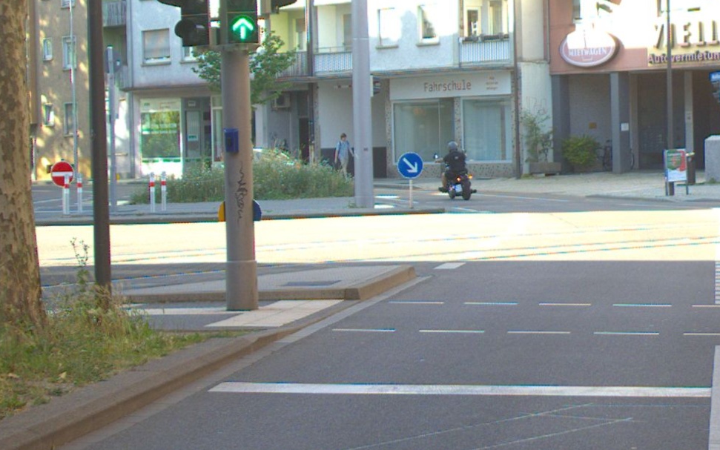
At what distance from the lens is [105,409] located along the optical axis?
13396 millimetres

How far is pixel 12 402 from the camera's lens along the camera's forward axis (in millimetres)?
13261

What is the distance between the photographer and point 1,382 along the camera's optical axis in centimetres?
1333

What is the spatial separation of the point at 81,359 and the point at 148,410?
122 centimetres

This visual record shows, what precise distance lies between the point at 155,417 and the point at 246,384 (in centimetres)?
171

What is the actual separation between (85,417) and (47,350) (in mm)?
2505

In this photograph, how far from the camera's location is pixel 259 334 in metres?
18.1

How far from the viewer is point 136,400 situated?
1394 centimetres

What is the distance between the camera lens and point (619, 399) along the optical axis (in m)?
14.7

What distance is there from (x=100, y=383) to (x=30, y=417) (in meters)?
1.60

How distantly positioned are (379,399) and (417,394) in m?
0.34

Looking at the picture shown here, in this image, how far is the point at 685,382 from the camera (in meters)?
15.5

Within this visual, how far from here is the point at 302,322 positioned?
19.6 m

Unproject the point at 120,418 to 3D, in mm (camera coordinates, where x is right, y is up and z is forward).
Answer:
(-1263, -1013, 13490)

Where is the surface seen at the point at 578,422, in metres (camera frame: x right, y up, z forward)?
(1.18, -1.05, 13.62)

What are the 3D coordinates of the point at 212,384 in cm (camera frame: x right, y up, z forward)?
(-90, -97, 1556)

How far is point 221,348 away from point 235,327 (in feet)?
8.94

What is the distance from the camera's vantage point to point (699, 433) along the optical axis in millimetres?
13090
